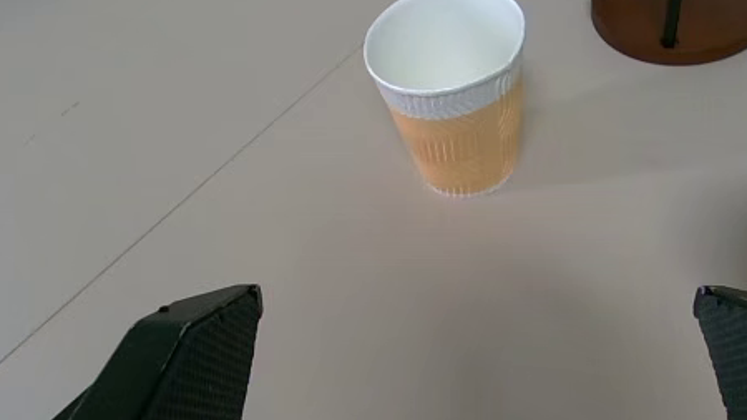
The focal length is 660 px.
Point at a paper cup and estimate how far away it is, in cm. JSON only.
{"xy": [442, 53], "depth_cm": 32.9}
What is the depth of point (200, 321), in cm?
7.9
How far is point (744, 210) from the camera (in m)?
0.305
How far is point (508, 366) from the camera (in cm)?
29.4
